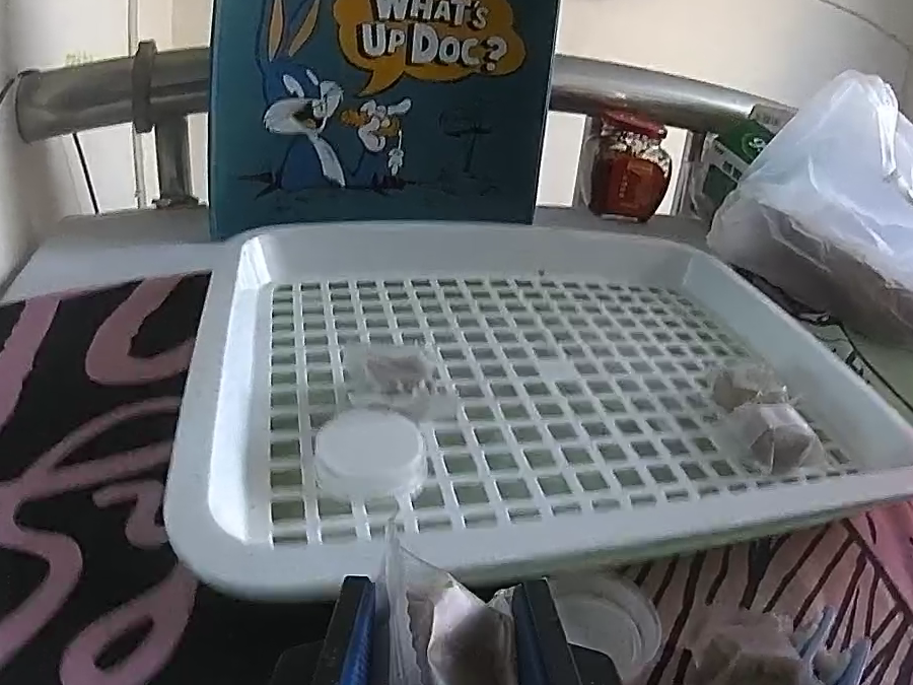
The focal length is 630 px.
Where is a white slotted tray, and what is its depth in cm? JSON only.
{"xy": [579, 347], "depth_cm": 30.9}
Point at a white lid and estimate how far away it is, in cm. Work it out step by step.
Location: (365, 453)
Endpoints: (313, 454), (426, 454)
Apparent span = 426 - 313 = 113 px
Physical span: about 3.8 cm
Depth = focal length * physical span / apparent span = 630 * 3.8 / 113 = 21.2 cm
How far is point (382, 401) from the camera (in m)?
0.231
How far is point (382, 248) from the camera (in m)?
0.351
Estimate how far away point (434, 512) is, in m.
0.206
